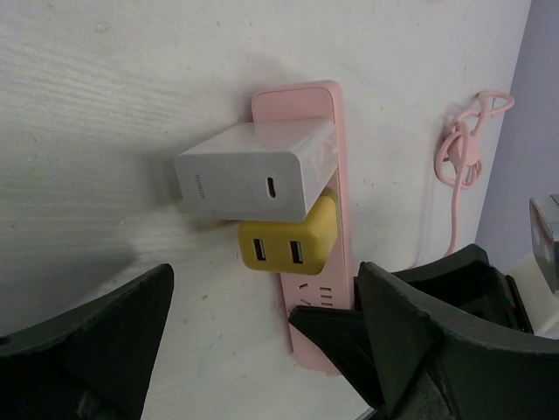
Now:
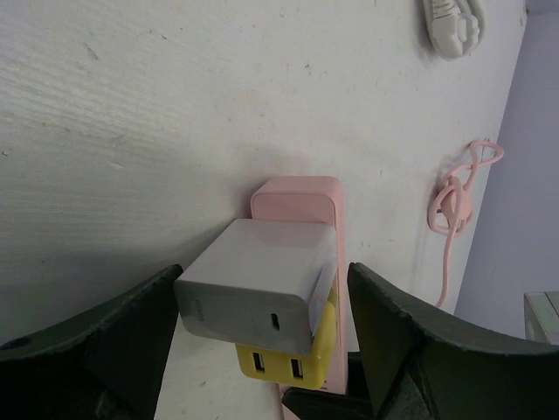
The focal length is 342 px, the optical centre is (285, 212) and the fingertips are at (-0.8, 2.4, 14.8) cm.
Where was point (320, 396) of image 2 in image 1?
[326, 312]
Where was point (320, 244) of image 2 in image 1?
[319, 130]
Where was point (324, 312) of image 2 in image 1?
[322, 200]
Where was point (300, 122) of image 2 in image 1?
[293, 38]
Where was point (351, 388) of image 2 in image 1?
[356, 304]
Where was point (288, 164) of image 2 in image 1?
[283, 79]
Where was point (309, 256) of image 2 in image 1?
[306, 136]
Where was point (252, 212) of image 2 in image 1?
[254, 114]
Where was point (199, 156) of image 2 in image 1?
[190, 57]
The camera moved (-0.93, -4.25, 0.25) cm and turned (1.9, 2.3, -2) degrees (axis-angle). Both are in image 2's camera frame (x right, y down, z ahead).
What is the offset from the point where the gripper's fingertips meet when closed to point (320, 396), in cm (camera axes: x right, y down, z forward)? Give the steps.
Match in image 1: (326, 312)
Lens distortion: small
Without the rotation = (326, 312) rotated by (-1.9, -2.3, 2) degrees = (309, 325)
Shift in y = 325 − 396 = -71 px
Pixels from centre = 325 − 212 = 113 px
Depth = (focal length × move down − pixels from centre × move ahead) / shift = (342 × (-4.25) − 113 × 0.25) / (-71) = (-1453.5 − 28.25) / (-71) = -1481.75 / (-71) = 20.9 cm
Right of the camera = (x − centre x) × depth / focal length = (320 − 285) × 20.9 / 342 = 2.1 cm
Down from the camera = (y − centre y) × depth / focal length = (396 − 212) × 20.9 / 342 = 11.2 cm
From the fingertips = (right, down, depth) − fingertips = (2.1, 11.2, 20.9) − (-0.8, 2.4, 14.8) = (2.9, 8.8, 6.1) cm
Between the fingers? no
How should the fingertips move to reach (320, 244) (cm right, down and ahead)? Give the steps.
Match in image 1: (319, 130)
Lens distortion: small
Without the rotation = (319, 130) rotated by (-1.9, -2.3, 2) degrees = (308, 143)
Shift in y = 143 − 244 = -101 px
Pixels from centre = 143 − 212 = -69 px
Depth = (focal length × move down − pixels from centre × move ahead) / shift = (342 × (-4.25) − (-69) × 0.25) / (-101) = (-1453.5 − (-17.25)) / (-101) = -1436.25 / (-101) = 14.2 cm
Right of the camera = (x − centre x) × depth / focal length = (320 − 285) × 14.2 / 342 = 1.5 cm
Down from the camera = (y − centre y) × depth / focal length = (244 − 212) × 14.2 / 342 = 1.3 cm
From the fingertips = (right, down, depth) − fingertips = (1.5, 1.3, 14.2) − (-0.8, 2.4, 14.8) = (2.3, -1.1, -0.6) cm
Between the fingers? maybe
